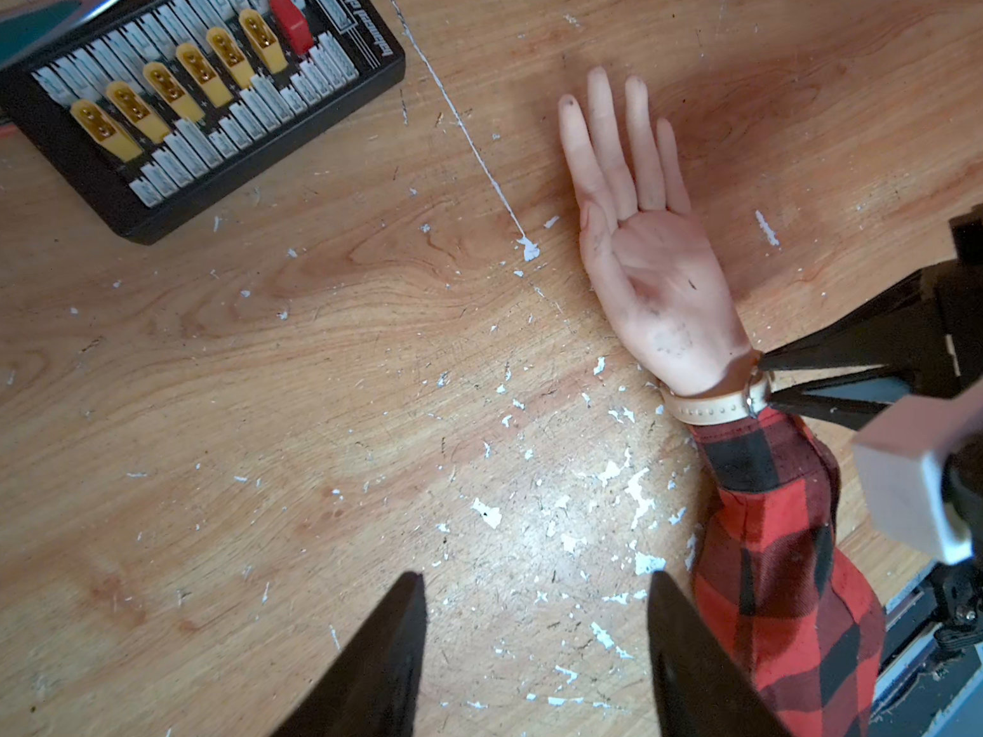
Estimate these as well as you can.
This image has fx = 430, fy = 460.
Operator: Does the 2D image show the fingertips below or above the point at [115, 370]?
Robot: Below.
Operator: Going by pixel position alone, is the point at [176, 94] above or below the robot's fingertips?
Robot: Above.
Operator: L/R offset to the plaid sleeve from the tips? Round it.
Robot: 14 cm to the right.
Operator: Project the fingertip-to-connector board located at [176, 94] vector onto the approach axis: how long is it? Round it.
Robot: 14 cm.
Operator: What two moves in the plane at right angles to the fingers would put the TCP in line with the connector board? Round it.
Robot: 15 cm to the left, 10 cm up.
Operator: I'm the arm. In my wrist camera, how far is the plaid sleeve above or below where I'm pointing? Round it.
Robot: 13 cm down.
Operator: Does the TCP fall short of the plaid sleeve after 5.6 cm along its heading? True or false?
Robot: True.
